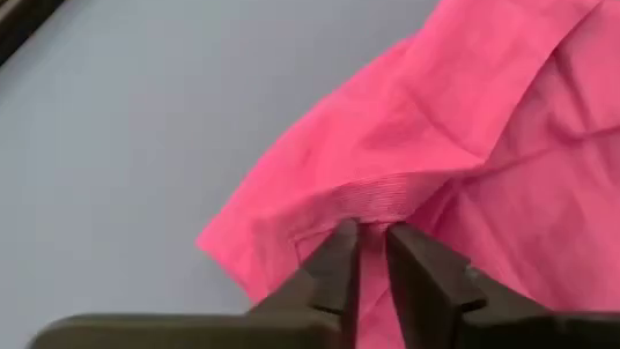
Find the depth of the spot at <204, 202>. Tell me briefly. Looks like 8.2 inches.
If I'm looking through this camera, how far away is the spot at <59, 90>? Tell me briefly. It's roughly 9.6 inches from the lens.
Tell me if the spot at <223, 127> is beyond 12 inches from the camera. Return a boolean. false
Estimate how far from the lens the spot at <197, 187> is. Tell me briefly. Roughly 8.3 inches.
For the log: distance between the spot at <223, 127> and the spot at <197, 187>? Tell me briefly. It's about 1.5 inches.
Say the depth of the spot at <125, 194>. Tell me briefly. 8.5 inches or so.
